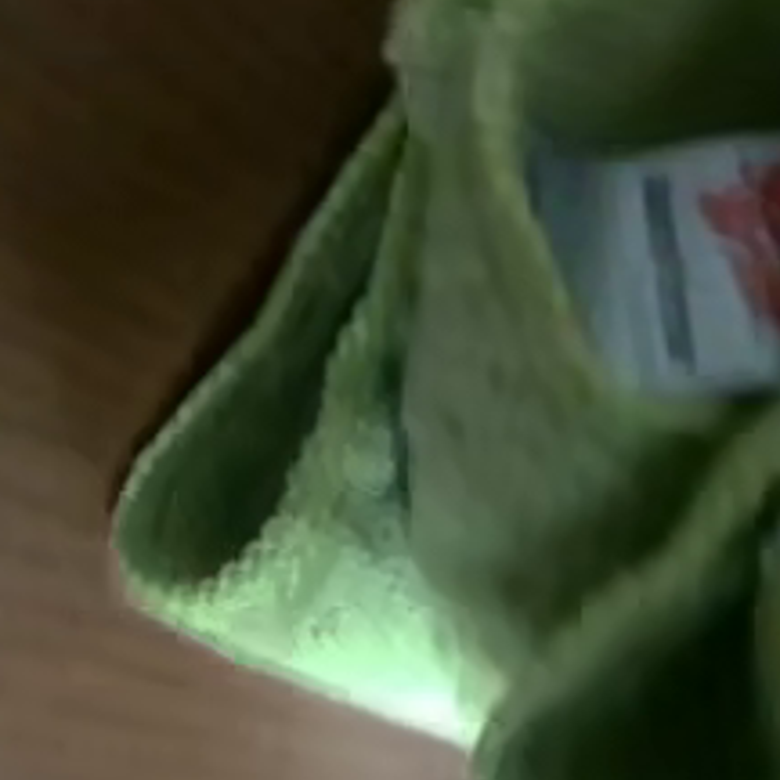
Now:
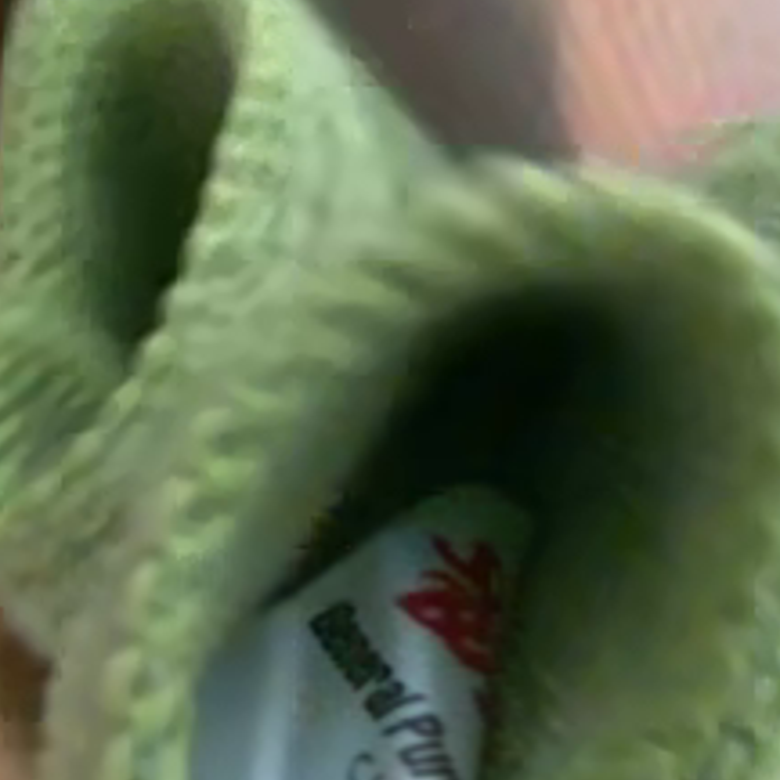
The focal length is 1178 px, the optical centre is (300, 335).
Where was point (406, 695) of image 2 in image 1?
moved
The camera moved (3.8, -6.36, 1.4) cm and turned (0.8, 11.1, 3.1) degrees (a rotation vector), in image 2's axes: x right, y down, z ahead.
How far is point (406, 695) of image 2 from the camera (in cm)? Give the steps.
Same point in image 1: it moved, so can't triangulate
Estimated depth ≈ 7.7 cm
